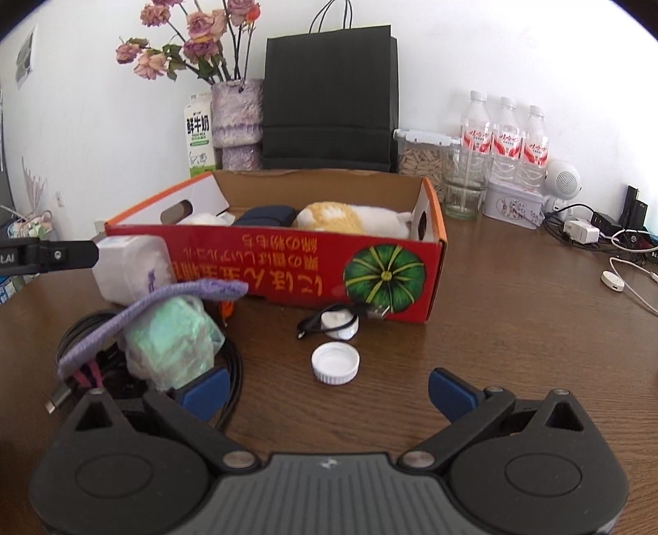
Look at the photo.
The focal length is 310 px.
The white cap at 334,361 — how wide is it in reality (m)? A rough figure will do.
0.03 metres
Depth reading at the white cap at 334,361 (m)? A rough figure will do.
0.20 metres
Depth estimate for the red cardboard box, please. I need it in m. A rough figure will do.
0.23 metres
